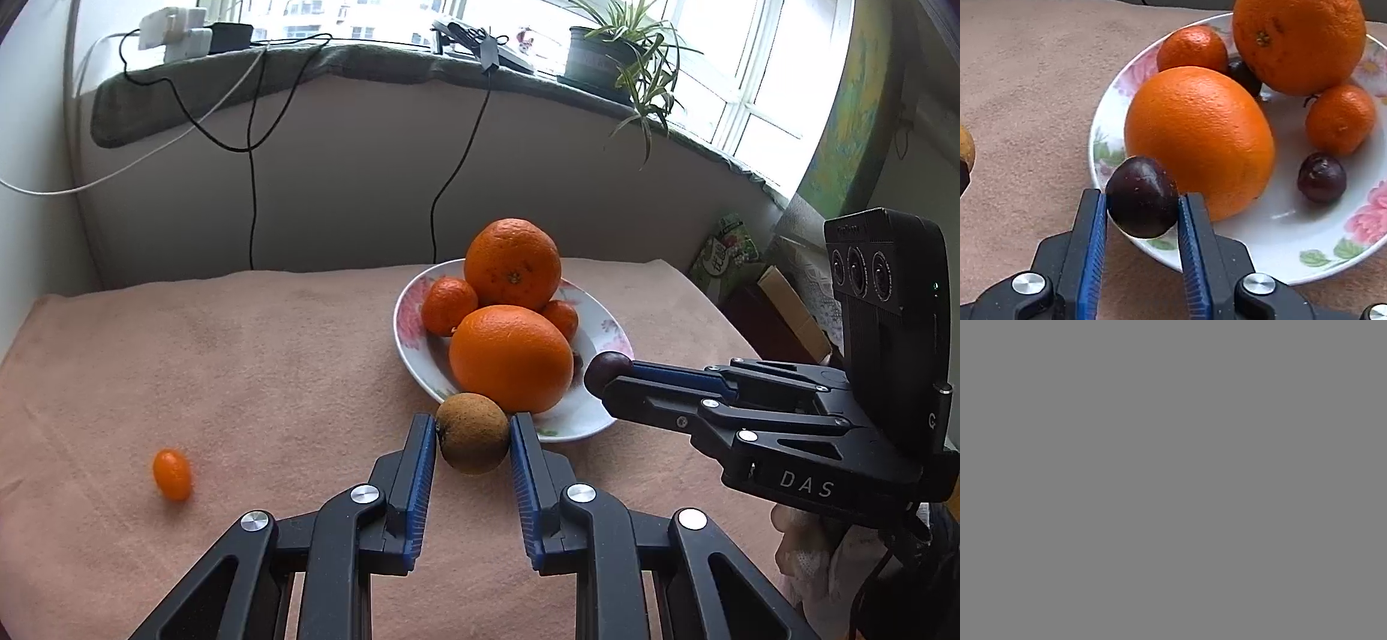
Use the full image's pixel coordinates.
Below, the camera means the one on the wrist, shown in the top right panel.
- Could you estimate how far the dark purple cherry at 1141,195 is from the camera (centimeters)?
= 12
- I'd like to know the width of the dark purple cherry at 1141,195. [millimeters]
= 21
